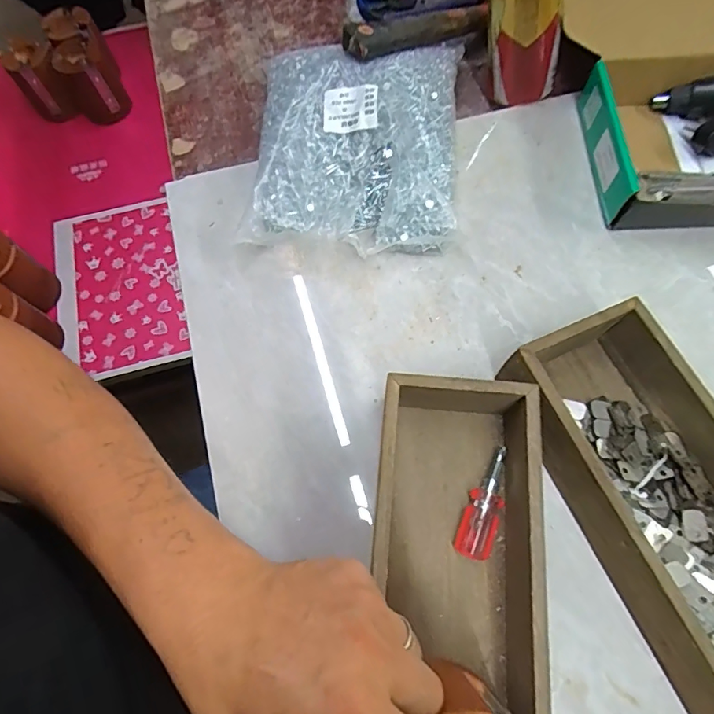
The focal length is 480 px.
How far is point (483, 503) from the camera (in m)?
0.325
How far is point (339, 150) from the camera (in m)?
0.410
